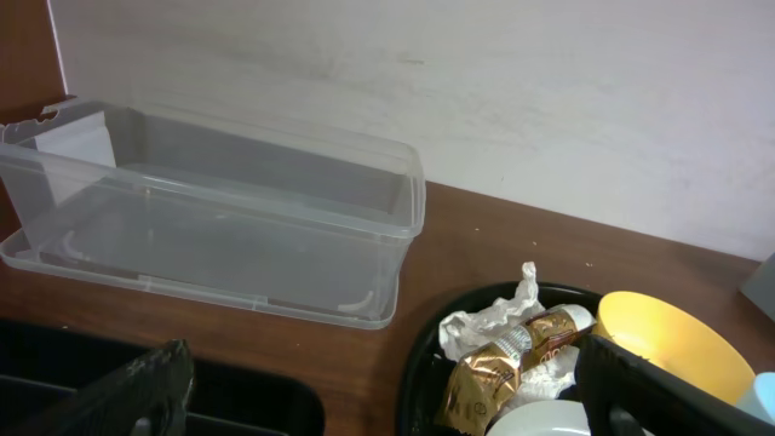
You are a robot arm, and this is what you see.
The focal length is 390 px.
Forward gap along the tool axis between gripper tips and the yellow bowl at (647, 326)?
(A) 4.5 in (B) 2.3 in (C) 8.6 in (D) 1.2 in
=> C
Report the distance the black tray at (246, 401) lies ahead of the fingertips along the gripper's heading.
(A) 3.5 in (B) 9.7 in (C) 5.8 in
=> A
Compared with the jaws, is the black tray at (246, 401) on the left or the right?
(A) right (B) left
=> B
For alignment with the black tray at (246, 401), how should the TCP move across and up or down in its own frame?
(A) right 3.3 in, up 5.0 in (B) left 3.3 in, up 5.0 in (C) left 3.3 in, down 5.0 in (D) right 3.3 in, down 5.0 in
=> C
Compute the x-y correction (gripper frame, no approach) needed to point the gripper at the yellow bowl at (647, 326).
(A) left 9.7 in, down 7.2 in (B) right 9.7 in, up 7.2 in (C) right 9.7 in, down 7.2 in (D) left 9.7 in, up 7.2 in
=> C
